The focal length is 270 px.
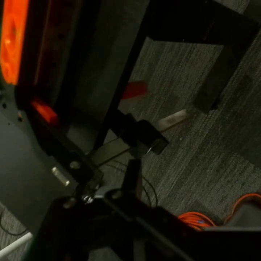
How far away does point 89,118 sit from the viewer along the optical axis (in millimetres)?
249

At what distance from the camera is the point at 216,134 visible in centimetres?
104.2

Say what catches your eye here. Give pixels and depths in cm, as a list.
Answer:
- level (18, 40): 21.3 cm

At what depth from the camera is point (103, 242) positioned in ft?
0.38

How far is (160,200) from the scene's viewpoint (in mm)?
1295

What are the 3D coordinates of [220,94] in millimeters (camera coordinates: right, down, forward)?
(347, -140, 987)

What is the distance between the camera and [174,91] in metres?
1.10

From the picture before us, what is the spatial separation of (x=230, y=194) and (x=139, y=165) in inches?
41.08

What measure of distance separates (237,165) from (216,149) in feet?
0.34

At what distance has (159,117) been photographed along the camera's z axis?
118.3cm

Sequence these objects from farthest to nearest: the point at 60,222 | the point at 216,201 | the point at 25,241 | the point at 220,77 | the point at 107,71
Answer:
the point at 25,241 → the point at 216,201 → the point at 220,77 → the point at 107,71 → the point at 60,222

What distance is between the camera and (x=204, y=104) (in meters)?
0.97

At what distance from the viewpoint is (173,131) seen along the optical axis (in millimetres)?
1156

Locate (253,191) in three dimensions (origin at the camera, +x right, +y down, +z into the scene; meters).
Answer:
(0.489, 0.246, 1.011)

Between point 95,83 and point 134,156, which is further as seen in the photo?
point 134,156

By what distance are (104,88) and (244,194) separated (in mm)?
984

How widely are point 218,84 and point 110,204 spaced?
2.928 ft

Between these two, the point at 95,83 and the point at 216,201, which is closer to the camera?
the point at 95,83
